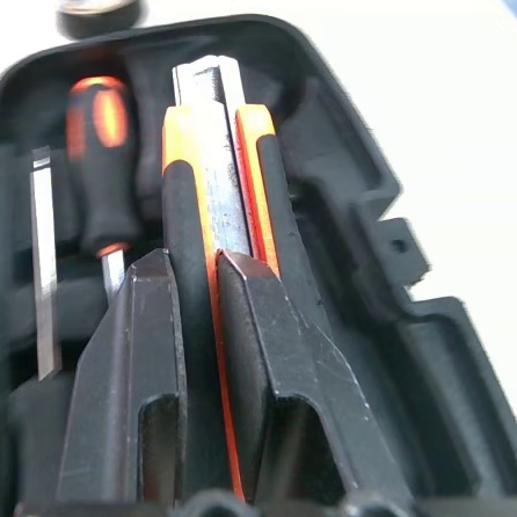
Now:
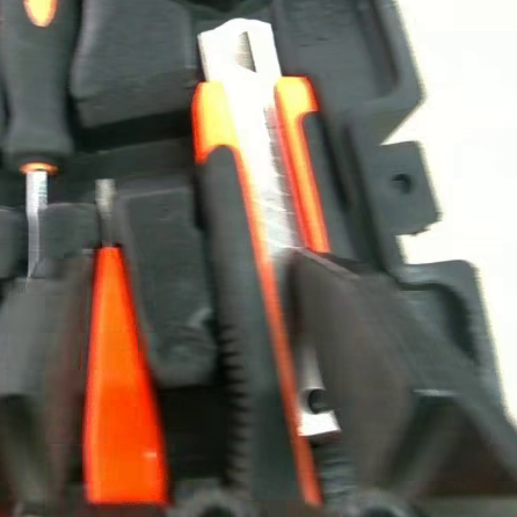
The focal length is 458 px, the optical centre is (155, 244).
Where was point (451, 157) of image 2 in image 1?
[423, 236]
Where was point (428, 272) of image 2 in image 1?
[428, 307]
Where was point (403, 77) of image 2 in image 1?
[385, 176]
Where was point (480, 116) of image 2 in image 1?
[437, 207]
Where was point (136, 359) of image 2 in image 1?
hidden
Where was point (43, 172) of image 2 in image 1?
[118, 253]
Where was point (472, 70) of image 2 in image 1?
[425, 176]
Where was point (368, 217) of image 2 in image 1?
[377, 271]
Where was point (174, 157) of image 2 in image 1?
hidden
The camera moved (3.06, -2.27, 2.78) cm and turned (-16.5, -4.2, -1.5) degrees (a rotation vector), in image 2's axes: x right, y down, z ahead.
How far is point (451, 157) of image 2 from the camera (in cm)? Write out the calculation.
Match in image 1: (423, 236)
Lens distortion: too large to triangulate
Depth ≈ 12.8 cm
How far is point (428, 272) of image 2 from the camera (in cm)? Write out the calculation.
Match in image 1: (428, 307)
Lens distortion: small
Corrected for the turn = (428, 307) rotated by (16.5, 4.2, 1.5) degrees = (476, 182)
Shift in y = 182 - 272 = -90 px
Pixels from centre = 182 - 244 = -62 px
Depth = (focal length × move down - pixels from centre × move ahead) / shift = (458 × (-2.27) - (-62) × 2.78) / (-90) = (-1039.66 - (-172.36)) / (-90) = -867.3 / (-90) = 9.6 cm
